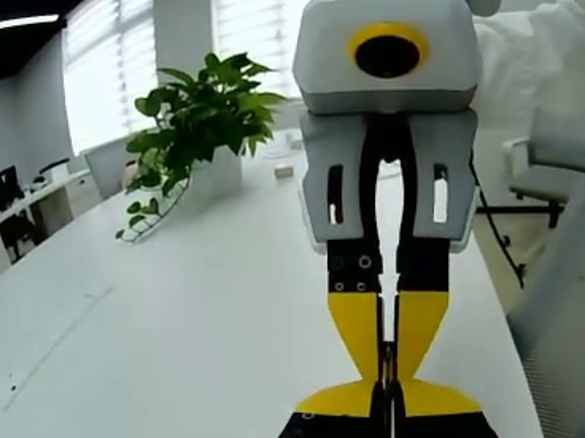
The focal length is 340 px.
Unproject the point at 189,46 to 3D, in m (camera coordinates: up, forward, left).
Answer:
(1.403, 2.462, 0.935)

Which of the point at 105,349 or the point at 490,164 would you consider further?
the point at 490,164

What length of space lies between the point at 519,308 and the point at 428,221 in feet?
0.752

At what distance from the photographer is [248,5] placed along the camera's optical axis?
2217 mm

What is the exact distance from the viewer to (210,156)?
29.16 inches

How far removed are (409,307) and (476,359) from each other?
17.9 cm

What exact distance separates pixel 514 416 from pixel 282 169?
0.813 meters

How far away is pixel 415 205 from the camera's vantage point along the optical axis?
0.134 metres

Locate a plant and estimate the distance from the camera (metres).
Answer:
[194,124], 0.735 metres

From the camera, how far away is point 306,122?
0.154 meters

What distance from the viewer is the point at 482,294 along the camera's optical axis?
12.44 inches

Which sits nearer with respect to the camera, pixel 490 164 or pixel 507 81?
pixel 507 81

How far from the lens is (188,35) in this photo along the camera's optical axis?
2.433 metres

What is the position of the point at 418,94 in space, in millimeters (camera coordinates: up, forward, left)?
(52, 124, -49)

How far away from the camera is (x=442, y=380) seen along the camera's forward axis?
230mm

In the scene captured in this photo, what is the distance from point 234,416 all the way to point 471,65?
0.288 metres

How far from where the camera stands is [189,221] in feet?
2.383

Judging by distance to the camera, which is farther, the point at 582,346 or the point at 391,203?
the point at 391,203
